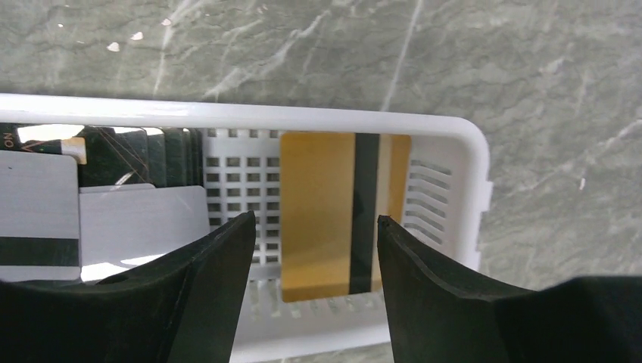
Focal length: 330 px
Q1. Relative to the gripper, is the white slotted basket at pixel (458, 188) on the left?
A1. nope

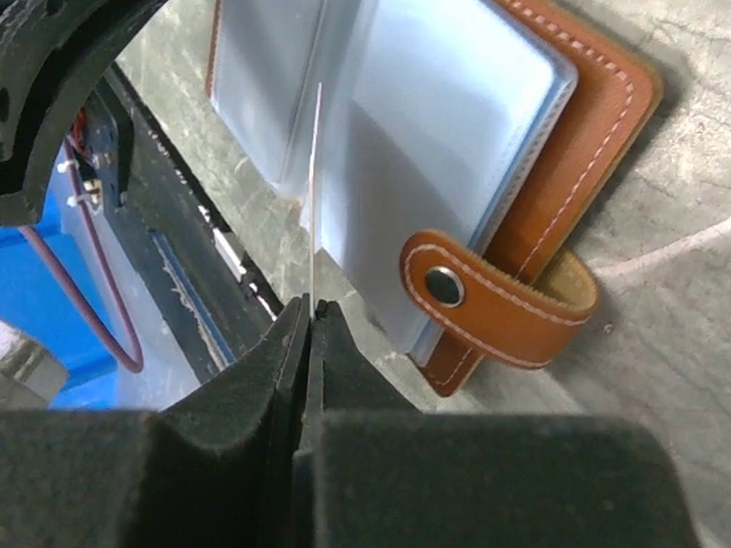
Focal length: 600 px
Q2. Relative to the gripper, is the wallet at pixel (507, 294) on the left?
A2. nope

